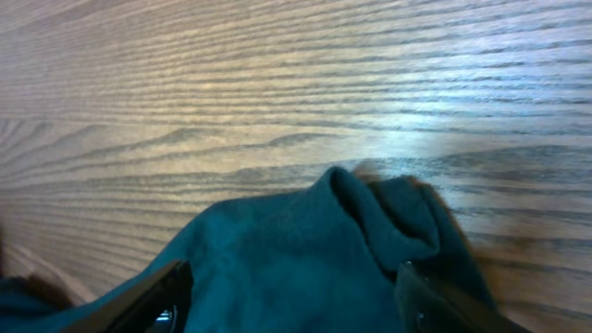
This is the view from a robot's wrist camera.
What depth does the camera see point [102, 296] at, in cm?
Approx. 21cm.
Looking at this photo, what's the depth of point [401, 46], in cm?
Approx. 11cm.
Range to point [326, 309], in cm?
Approx. 12cm.
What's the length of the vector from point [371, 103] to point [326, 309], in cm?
Approx. 8cm.
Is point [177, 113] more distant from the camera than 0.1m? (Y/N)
Y.
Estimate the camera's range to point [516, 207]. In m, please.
Approx. 0.09m.
